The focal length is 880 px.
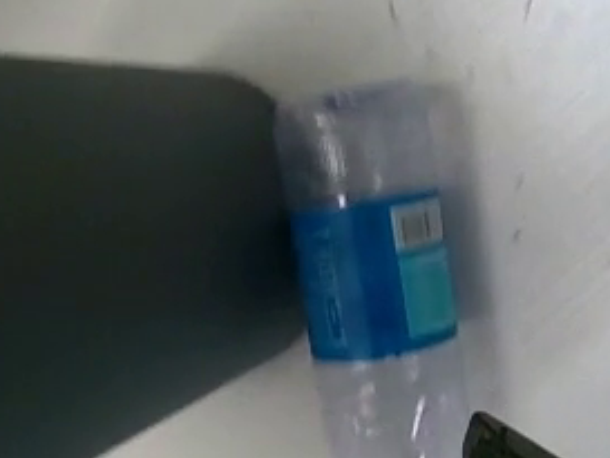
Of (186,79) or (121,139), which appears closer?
(121,139)

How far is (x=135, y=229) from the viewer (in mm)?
317

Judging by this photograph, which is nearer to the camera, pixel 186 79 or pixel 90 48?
pixel 186 79

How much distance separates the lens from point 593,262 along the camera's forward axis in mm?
359

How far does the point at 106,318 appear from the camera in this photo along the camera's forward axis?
0.302 m

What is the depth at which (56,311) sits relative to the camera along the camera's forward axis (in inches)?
11.14

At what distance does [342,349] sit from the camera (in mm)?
357

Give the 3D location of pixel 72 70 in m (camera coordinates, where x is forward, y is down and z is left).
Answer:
(0.349, -0.062, 0.092)

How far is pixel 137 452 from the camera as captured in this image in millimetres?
530

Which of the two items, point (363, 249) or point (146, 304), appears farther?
point (363, 249)

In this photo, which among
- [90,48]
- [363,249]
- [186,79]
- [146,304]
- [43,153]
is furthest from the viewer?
[90,48]

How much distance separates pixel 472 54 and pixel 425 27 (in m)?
0.024

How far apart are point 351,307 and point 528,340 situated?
0.084 m

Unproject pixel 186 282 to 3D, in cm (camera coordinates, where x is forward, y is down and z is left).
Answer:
(33.8, 2.1, 4.6)

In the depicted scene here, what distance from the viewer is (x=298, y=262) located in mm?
374

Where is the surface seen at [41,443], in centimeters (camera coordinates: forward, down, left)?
(28.9, 7.3, 9.0)

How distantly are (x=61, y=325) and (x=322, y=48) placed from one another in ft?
0.639

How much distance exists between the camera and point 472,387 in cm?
39.6

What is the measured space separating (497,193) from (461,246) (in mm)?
29

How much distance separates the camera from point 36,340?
0.906ft

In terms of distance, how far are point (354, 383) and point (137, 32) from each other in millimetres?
233

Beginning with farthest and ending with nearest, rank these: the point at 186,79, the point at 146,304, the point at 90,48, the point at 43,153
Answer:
1. the point at 90,48
2. the point at 186,79
3. the point at 146,304
4. the point at 43,153

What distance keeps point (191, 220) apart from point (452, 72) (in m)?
0.129
